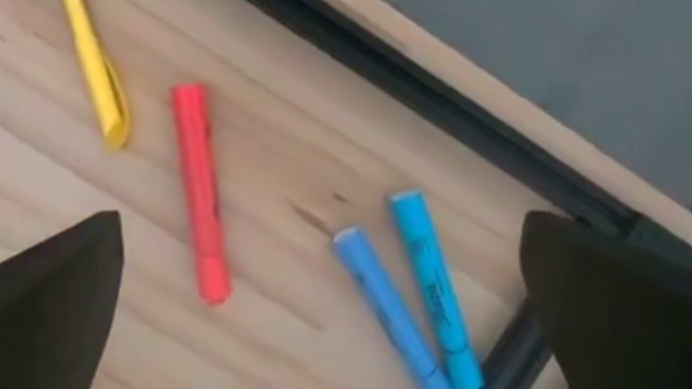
Would lifting the yellow marker at (98, 69) straight up in the picture leave it on the left side of the image?
Answer: Yes
If you sort the blue marker at (358, 257) and the yellow marker at (98, 69) by negative x ascending, which is at index 0, the yellow marker at (98, 69) or the blue marker at (358, 257)?
Answer: The blue marker
Suppose a haze effect is added that grows stronger toward the bottom of the picture; which of the red marker at (190, 109) or the blue marker at (358, 257) looks hazier?
Answer: The blue marker
If you scatter-plot the objects' pixel coordinates on matplotlib's default y-up axes without inverting them, which of the blue marker at (358, 257) or the red marker at (190, 109) is plotted higher?
Answer: The blue marker
If a robot wrongly reported which side of the red marker at (190, 109) the blue marker at (358, 257) is on, what did it report, left or right?
Answer: Left
